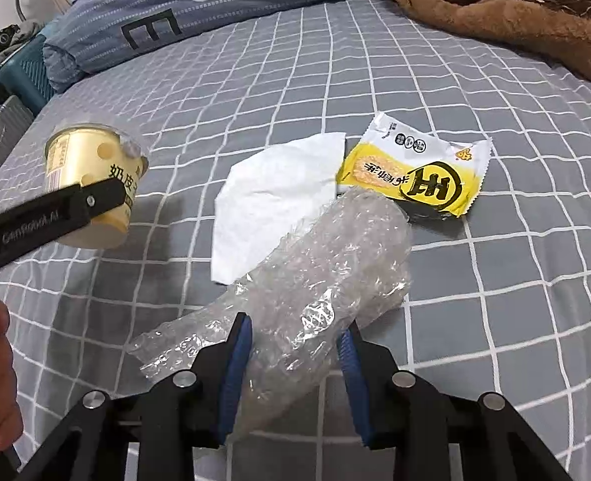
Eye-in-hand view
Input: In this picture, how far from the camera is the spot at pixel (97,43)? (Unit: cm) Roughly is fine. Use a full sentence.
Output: From the viewpoint of this photo, the spot at pixel (97,43) is 58 cm away.
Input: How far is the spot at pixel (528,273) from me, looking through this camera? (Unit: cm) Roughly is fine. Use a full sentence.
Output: The estimated depth of the spot at pixel (528,273) from the camera is 16 cm.
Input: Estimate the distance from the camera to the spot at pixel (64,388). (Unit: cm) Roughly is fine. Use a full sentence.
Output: The spot at pixel (64,388) appears at a camera distance of 18 cm.
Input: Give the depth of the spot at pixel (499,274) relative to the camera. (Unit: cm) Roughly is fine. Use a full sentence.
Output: The photo places the spot at pixel (499,274) at a depth of 16 cm.
